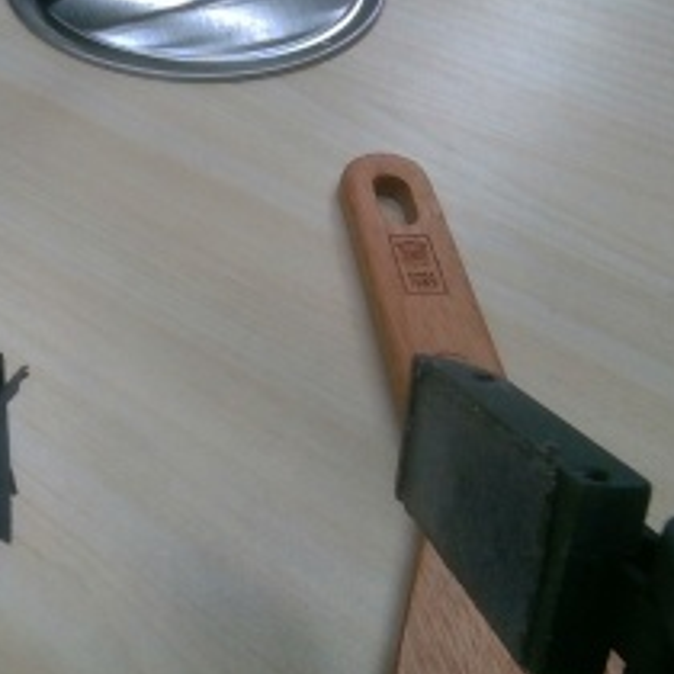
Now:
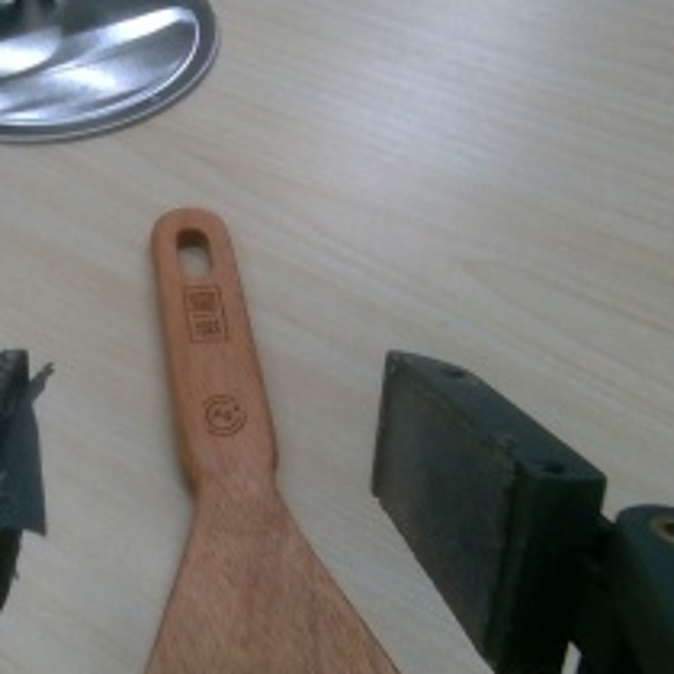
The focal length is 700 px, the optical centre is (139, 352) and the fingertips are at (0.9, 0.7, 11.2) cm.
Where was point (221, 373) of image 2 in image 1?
[445, 327]
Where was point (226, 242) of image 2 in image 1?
[429, 192]
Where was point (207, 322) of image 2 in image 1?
[421, 273]
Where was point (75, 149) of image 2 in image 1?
[242, 89]
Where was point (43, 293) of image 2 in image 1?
[223, 235]
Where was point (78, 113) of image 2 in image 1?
[242, 53]
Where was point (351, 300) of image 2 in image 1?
[568, 262]
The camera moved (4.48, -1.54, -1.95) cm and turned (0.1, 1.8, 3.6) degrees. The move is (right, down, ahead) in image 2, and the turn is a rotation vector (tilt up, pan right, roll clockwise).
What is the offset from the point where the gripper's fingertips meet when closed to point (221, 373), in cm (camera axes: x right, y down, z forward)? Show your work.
Same point in image 1: (445, 327)
Lens distortion: small
Without the rotation = (445, 327) rotated by (-0.1, -1.8, -3.6) degrees = (417, 310)
Disparity in x = 417 - 221 = 196 px
Pixels from centre = 417 - 139 = 278 px
Depth = (focal length × move right - pixels from centre × move ahead) / disparity = (700 × 4.48 - 278 × (-1.95)) / 196 = (3136 - (-542.1)) / 196 = 3678.1 / 196 = 18.8 cm
Right of the camera = (x - centre x) × depth / focal length = (221 - 139) × 18.8 / 700 = 2.2 cm
Down from the camera = (y - centre y) × depth / focal length = (373 - 352) × 18.8 / 700 = 0.6 cm
Offset = (right, down, depth) - fingertips = (2.2, 0.6, 18.8) - (0.9, 0.7, 11.2) = (1.3, -0.1, 7.6) cm
Between the fingers? no
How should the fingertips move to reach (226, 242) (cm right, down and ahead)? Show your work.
Same point in image 1: (429, 192)
Lens distortion: small
Without the rotation = (429, 192) rotated by (-0.1, -1.8, -3.6) degrees = (393, 178)
Disparity in x = 393 - 226 = 167 px
Pixels from centre = 393 - 139 = 254 px
Depth = (focal length × move right - pixels from centre × move ahead) / disparity = (700 × 4.48 - 254 × (-1.95)) / 167 = (3136 - (-495.3)) / 167 = 3631.3 / 167 = 21.7 cm
Right of the camera = (x - centre x) × depth / focal length = (226 - 139) × 21.7 / 700 = 2.7 cm
Down from the camera = (y - centre y) × depth / focal length = (242 - 352) × 21.7 / 700 = -3.4 cm
Offset = (right, down, depth) - fingertips = (2.7, -3.4, 21.7) - (0.9, 0.7, 11.2) = (1.8, -4.1, 10.5) cm
Between the fingers? no
